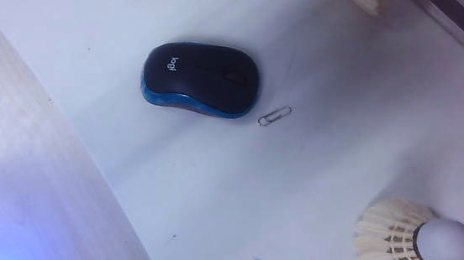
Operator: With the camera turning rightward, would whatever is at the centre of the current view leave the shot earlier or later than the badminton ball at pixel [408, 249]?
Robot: earlier
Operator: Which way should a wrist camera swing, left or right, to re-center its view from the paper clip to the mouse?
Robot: left
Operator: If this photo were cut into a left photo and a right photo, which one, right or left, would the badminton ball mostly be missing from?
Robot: left
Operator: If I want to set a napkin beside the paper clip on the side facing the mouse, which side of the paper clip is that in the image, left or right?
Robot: left
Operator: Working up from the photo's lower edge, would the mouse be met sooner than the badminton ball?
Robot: no
